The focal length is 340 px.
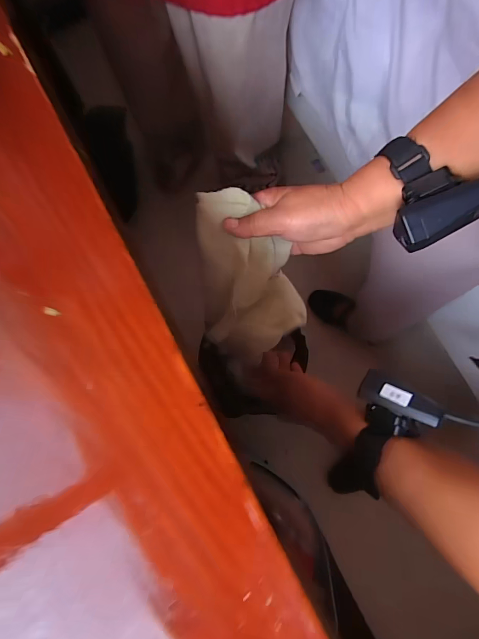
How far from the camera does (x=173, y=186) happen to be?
1004 millimetres

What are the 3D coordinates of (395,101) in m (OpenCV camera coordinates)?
(0.247, -0.346, 0.542)

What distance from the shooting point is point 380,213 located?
11.52 inches

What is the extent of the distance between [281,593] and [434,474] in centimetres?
16.0

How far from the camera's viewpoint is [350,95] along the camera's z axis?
622 mm

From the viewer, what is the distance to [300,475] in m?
0.94

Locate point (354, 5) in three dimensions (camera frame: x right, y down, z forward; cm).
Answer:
(19.1, -52.2, 56.8)

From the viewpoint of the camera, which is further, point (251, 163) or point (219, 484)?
point (251, 163)

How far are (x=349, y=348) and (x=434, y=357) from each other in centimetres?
17.6

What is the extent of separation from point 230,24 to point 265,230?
17.57 inches

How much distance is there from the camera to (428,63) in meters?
0.55

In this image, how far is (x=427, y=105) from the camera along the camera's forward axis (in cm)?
53.6

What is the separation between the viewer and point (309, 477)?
3.087ft

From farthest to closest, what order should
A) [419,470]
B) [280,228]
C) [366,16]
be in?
[366,16]
[280,228]
[419,470]

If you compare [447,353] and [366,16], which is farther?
[447,353]

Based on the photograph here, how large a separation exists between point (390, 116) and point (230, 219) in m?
0.41

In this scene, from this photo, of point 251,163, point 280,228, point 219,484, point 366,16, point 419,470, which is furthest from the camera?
point 251,163

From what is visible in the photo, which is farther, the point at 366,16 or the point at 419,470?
the point at 366,16

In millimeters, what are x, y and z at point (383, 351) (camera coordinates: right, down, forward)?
(326, 74, 776)

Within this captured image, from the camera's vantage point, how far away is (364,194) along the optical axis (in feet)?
0.94

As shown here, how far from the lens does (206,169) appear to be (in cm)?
94.1

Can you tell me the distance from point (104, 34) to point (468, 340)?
0.93 metres

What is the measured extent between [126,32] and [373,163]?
64.6 cm
